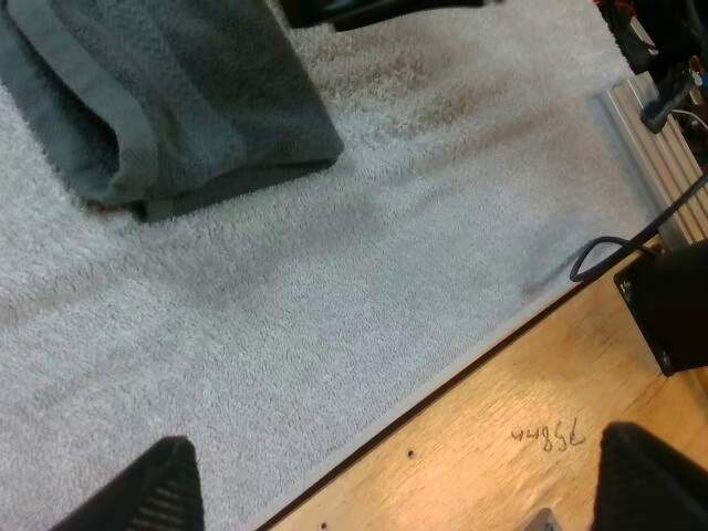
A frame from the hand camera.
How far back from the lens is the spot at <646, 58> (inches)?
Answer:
Along the camera's viewing axis, the spot at <646, 58> is 25.4 in out.
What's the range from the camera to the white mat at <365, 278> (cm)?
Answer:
The white mat at <365, 278> sits 41.4 cm from the camera.
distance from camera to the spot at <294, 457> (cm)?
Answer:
The camera sees the spot at <294, 457> at a depth of 35.8 cm.
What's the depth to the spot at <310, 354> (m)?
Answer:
From the lens, the spot at <310, 354> is about 0.379 m away.
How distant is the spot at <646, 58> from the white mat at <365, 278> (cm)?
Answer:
The real-world distance between the white mat at <365, 278> and the spot at <646, 58> is approximately 40.9 cm.
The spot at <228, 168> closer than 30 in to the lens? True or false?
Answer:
true
